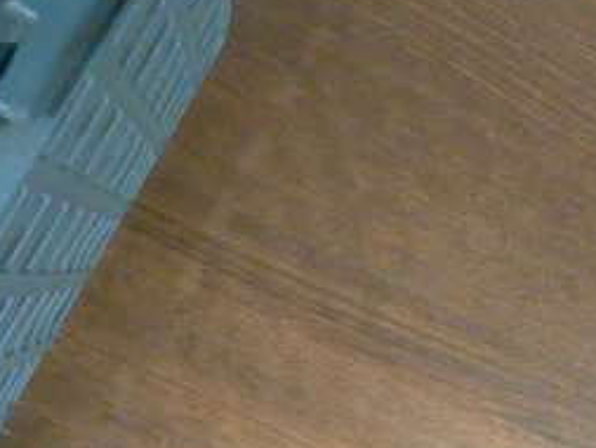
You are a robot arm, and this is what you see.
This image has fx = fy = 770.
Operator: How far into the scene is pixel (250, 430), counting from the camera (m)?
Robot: 0.434 meters.
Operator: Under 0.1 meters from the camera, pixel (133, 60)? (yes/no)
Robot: No.
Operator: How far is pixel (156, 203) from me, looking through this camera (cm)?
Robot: 44.9 centimeters.
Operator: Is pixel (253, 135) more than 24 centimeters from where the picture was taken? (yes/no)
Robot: Yes.
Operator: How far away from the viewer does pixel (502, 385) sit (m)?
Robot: 0.432 meters.
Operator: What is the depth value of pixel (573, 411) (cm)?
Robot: 43.0 centimeters.
